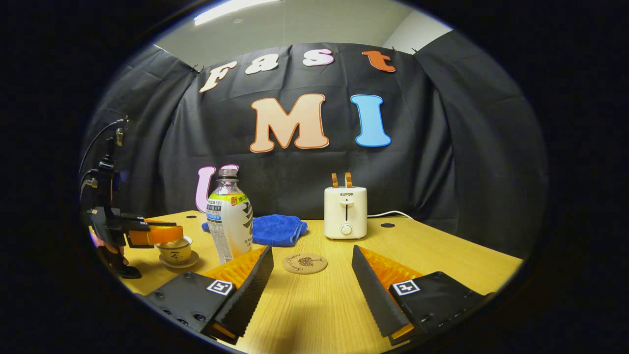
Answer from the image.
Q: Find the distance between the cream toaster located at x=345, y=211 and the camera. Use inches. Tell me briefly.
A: 17.8 inches, roughly.
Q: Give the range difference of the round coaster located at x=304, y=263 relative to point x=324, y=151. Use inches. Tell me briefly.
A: My estimate is -16.1 inches.
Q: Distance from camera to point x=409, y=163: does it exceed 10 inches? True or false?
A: True
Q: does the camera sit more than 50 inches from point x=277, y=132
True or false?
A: False
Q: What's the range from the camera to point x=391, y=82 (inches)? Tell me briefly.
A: Around 25.8 inches.
